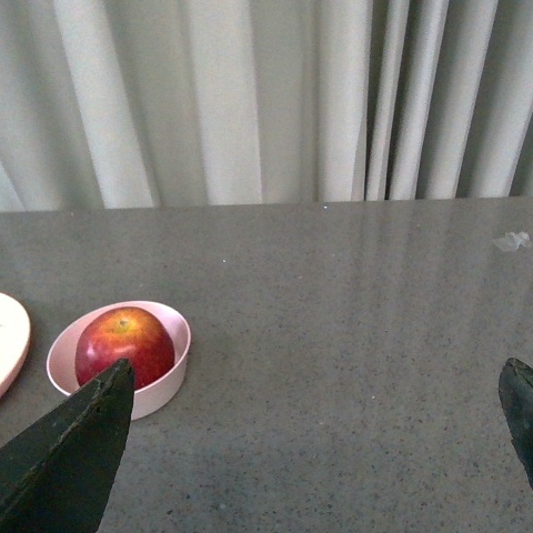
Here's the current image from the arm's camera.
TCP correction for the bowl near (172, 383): 9.8 cm to the left, 19.6 cm down
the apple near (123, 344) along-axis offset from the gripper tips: 19.2 cm
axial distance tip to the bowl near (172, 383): 19.6 cm
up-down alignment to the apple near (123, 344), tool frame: 15.1 cm down
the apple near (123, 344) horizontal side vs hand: Left
